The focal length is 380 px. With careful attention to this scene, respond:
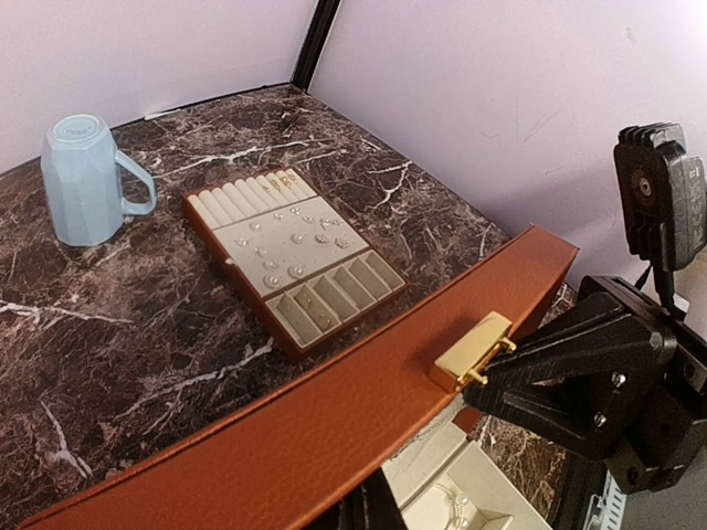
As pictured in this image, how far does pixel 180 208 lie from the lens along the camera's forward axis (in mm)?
390

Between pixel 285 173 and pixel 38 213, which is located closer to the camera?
pixel 38 213

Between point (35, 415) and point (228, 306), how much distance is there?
0.649 feet

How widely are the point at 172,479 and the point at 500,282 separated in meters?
0.125

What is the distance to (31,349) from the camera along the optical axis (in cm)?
23.4

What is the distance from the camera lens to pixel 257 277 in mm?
337

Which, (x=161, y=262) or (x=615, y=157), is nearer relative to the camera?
(x=615, y=157)

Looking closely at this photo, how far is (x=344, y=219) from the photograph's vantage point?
1.426ft

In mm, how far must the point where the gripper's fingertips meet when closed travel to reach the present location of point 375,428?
23

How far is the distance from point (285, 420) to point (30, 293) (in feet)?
1.073

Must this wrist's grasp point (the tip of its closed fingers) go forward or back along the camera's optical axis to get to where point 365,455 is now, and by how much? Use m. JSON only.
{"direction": "back", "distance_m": 0.019}

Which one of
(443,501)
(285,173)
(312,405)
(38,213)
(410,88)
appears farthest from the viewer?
(410,88)

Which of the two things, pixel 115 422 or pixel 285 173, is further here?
pixel 285 173

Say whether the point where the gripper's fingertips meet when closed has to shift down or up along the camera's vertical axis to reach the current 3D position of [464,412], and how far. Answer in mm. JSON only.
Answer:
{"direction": "down", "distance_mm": 57}

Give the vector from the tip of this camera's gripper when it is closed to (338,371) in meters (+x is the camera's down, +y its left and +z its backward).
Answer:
(-0.027, 0.004, -0.001)

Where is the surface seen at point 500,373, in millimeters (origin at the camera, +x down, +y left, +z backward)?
(41, -60, -132)

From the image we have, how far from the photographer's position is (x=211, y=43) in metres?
0.508

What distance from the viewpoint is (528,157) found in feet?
1.908

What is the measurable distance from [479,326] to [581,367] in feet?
0.199

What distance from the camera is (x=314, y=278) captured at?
36.5cm

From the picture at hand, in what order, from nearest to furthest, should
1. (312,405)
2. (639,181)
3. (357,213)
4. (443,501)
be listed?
(312,405)
(639,181)
(443,501)
(357,213)

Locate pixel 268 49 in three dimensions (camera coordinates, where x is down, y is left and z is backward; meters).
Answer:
(-0.406, 0.140, -0.621)

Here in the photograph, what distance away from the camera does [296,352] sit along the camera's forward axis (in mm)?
312

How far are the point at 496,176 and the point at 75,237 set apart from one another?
2.109 ft

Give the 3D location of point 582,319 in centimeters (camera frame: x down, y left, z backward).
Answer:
(2.3, -10.2, -13.9)

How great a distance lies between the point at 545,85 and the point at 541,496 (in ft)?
1.901

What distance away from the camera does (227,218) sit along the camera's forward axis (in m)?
0.375
